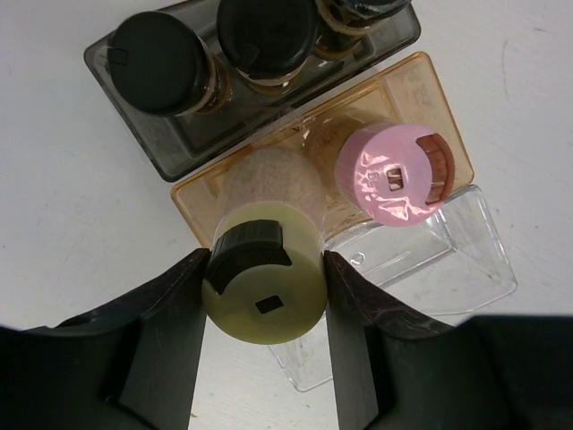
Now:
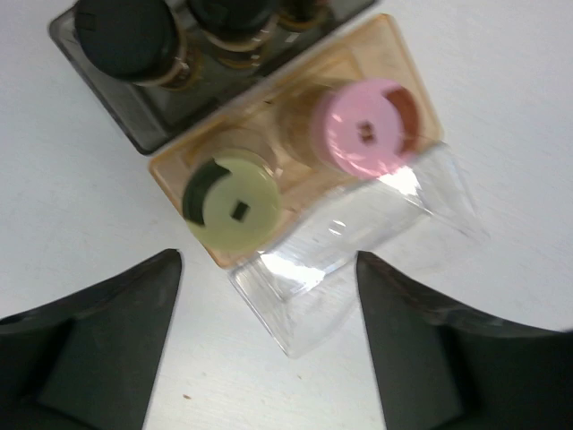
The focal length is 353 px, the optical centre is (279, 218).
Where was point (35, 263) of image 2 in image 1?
[55, 272]
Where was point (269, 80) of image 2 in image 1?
[298, 111]
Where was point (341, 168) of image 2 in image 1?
[367, 213]
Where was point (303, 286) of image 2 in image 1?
hidden
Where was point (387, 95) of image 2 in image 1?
[420, 141]
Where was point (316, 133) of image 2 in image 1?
[343, 174]
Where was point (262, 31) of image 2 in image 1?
[295, 69]
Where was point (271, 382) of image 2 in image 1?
[279, 408]
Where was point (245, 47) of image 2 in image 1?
[276, 82]
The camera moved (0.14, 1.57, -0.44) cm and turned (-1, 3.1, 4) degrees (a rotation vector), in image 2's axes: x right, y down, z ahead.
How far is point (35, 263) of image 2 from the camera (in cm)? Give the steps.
Same point in image 1: (55, 272)
Lens distortion: small
With the camera's turn undone = (55, 272) rotated by (1, -3.1, -4) degrees = (32, 284)
Parallax in y = 284 − 263 = 21 px
Pixels from centre = 284 − 218 = 66 px
Depth = (focal length × move down − pixels from centre × move ahead) / parallax = (353 × 1.57 − 66 × (-0.44)) / 21 = (554.21 − (-29.04)) / 21 = 583.25 / 21 = 27.8 cm
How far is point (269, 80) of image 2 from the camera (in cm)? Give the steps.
Same point in image 1: (298, 111)
Lens distortion: small
With the camera's turn undone = (298, 111) rotated by (1, -3.1, -4) degrees = (271, 104)
Parallax in y = 104 − 80 = 24 px
Pixels from centre = 104 − 218 = -114 px
Depth = (focal length × move down − pixels from centre × move ahead) / parallax = (353 × 1.57 − (-114) × (-0.44)) / 24 = (554.21 − 50.16) / 24 = 504.05 / 24 = 21.0 cm
